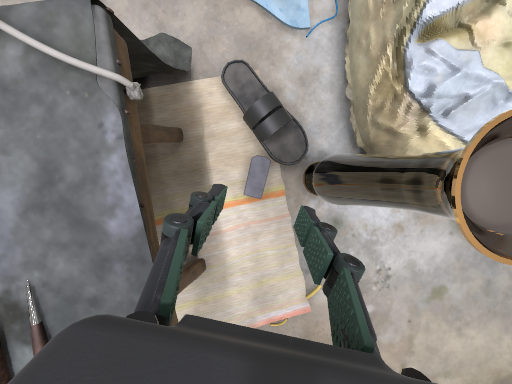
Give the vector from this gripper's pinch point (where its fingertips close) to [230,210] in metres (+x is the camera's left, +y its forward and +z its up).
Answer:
(0.062, 0.271, -0.021)

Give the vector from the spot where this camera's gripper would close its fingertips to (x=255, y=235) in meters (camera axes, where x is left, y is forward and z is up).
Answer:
(0.006, 0.278, -0.078)

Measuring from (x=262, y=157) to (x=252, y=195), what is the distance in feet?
0.271

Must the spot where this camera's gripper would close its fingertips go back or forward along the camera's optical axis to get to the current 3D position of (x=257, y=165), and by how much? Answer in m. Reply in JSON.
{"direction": "forward", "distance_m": 0.245}

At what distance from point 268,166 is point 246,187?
64mm

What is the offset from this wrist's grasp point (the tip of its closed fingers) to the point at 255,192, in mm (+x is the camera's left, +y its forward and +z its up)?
(6, 249, 20)

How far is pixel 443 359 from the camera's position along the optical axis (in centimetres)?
49.5

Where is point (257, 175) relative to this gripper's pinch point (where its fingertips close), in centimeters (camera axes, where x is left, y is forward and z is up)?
(0.2, 24.7, 5.5)

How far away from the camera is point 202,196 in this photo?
0.142 meters

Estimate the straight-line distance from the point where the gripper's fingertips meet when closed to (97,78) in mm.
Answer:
193

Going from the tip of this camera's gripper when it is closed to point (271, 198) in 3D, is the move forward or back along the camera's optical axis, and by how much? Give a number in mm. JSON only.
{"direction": "forward", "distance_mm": 273}

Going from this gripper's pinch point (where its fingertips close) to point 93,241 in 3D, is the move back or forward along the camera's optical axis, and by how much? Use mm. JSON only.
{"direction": "forward", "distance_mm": 20}

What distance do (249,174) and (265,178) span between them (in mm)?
35

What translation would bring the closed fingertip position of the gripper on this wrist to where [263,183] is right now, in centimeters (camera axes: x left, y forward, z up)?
(-1.1, 24.8, 3.9)

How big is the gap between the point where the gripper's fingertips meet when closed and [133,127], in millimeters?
164

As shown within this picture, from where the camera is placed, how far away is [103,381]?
0.097 feet

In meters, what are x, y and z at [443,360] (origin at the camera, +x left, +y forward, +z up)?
(-0.470, 0.495, -0.423)

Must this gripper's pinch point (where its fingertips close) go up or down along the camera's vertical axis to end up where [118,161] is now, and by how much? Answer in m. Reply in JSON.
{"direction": "up", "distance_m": 0.049}

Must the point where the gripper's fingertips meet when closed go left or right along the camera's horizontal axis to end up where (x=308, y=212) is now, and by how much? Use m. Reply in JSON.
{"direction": "right", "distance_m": 0.041}

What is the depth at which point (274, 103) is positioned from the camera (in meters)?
0.374
